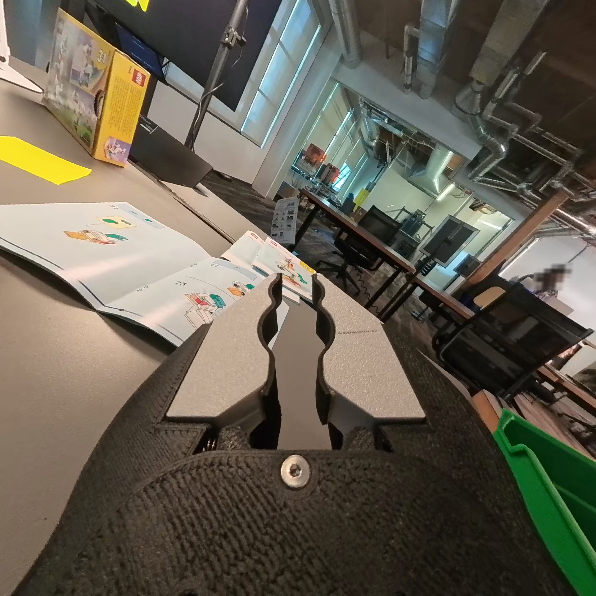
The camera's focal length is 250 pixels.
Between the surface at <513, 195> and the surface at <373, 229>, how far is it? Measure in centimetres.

389.6

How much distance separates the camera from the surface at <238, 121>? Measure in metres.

4.119

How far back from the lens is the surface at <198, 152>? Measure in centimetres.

383.1

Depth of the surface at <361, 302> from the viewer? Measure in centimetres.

306.8

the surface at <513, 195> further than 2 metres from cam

yes

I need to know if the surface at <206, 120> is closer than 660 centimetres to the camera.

yes

